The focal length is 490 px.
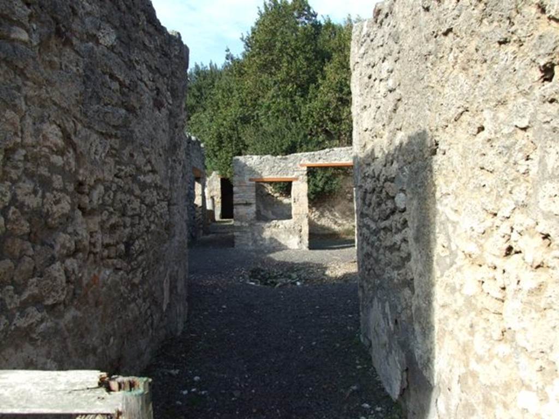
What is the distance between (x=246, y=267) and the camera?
33.2ft

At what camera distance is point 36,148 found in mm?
2400

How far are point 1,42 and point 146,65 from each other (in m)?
2.05

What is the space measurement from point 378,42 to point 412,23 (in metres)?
0.97

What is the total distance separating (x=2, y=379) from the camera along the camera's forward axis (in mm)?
1361

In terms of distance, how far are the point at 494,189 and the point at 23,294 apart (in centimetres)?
213

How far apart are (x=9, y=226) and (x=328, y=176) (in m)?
16.3

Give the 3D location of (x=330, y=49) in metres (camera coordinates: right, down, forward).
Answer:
(2.45, -7.66, 23.67)

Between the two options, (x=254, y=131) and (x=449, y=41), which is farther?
(x=254, y=131)

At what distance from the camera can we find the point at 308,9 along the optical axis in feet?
82.7

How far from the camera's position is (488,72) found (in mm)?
2043

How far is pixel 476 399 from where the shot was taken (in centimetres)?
219

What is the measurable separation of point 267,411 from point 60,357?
1518mm

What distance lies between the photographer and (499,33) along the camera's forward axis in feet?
6.40

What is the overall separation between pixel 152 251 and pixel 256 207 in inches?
456

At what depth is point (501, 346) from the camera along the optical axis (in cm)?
198

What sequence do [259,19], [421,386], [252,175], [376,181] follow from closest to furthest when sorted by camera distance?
[421,386] < [376,181] < [252,175] < [259,19]

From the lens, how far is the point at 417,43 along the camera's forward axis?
2.93 meters

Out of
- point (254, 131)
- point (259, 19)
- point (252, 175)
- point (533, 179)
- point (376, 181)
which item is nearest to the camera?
point (533, 179)

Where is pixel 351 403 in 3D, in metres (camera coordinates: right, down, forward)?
(0.53, 1.42, 3.60)

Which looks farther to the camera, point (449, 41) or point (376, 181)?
point (376, 181)

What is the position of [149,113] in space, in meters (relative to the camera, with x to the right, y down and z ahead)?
(-1.12, -0.83, 4.25)

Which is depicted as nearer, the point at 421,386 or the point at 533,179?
the point at 533,179
